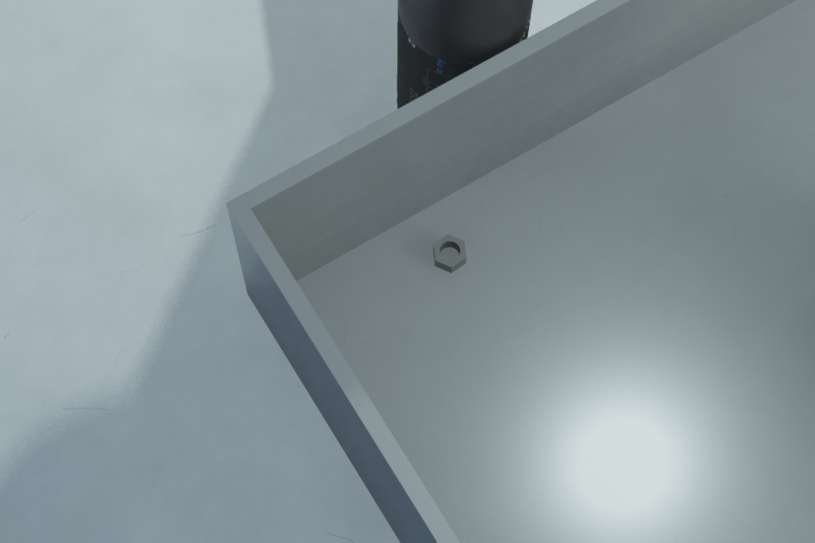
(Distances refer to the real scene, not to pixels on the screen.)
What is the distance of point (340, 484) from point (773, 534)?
0.213m

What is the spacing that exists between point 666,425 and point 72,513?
0.296 metres

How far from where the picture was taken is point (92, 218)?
87.8cm

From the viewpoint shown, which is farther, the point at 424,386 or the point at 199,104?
the point at 199,104

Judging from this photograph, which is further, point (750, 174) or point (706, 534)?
point (750, 174)

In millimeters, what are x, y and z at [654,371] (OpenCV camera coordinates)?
(124, 50, 848)

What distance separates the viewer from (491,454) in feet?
2.731

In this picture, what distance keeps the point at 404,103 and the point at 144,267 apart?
159mm

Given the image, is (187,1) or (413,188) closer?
(413,188)

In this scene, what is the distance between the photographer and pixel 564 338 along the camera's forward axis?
85.4cm

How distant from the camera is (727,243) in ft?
2.865

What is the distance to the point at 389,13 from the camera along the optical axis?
92.2cm

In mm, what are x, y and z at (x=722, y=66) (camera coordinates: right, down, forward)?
(170, -111, 909)

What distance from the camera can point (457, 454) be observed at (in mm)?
832

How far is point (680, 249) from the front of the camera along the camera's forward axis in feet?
2.860

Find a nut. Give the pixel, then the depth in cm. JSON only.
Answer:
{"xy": [452, 243], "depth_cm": 86.6}

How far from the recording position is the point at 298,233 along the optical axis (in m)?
0.809

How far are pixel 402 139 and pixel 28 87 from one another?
0.239 m
